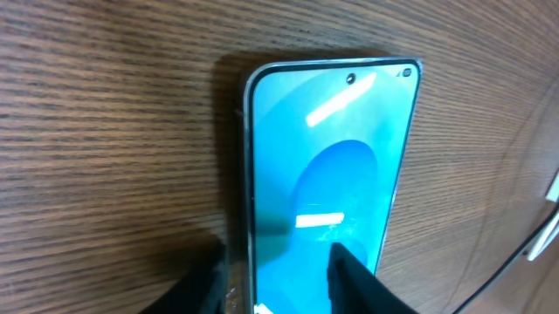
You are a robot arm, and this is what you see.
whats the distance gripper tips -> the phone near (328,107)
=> 5.2 cm
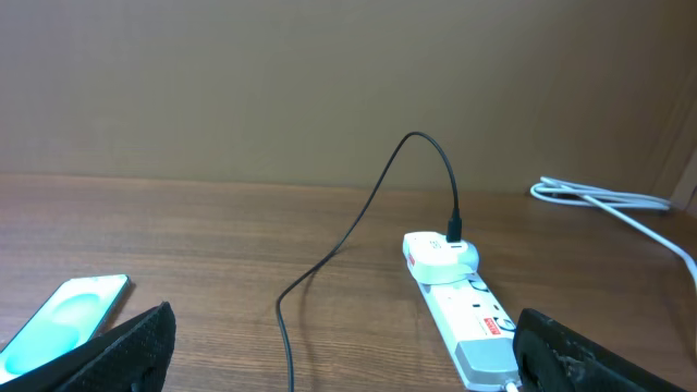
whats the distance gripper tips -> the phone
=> 36.0 cm
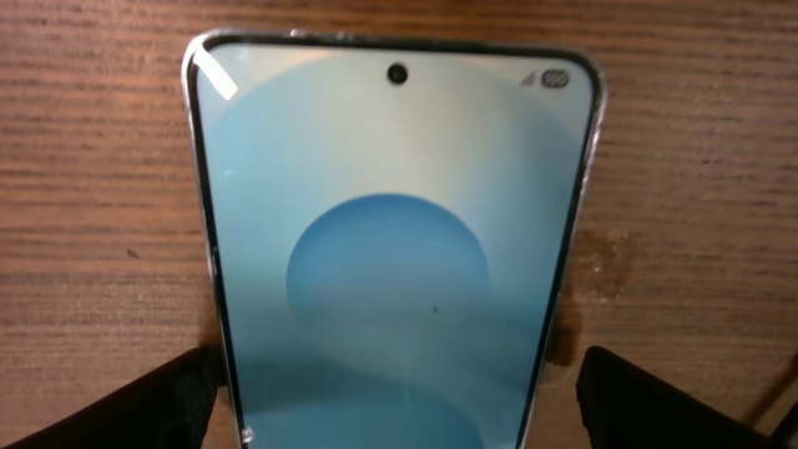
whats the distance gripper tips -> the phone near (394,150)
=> 5.2 cm
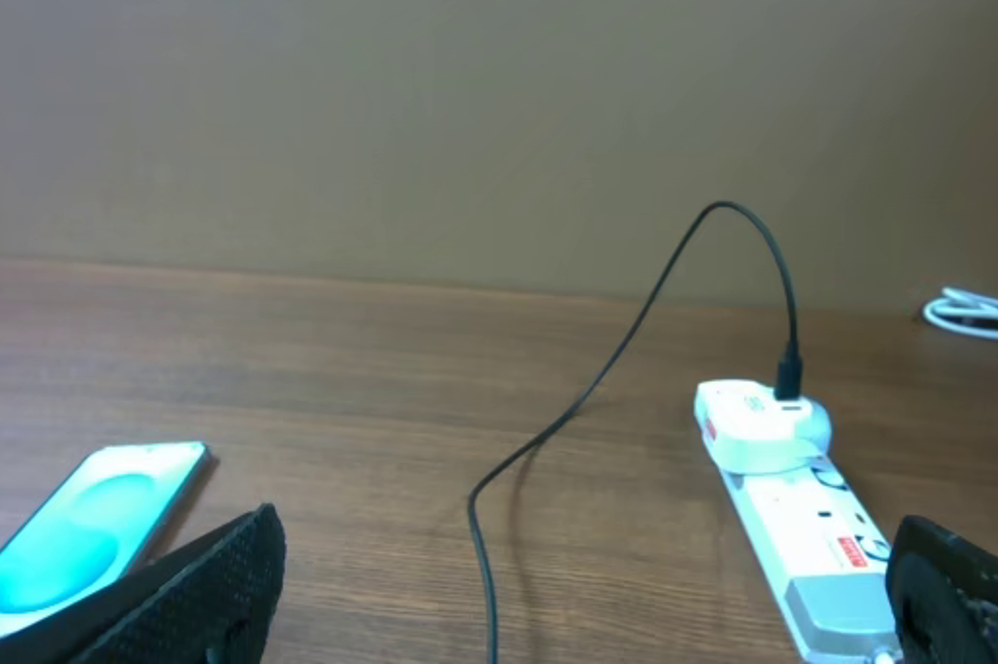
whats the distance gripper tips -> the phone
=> 35.0 cm
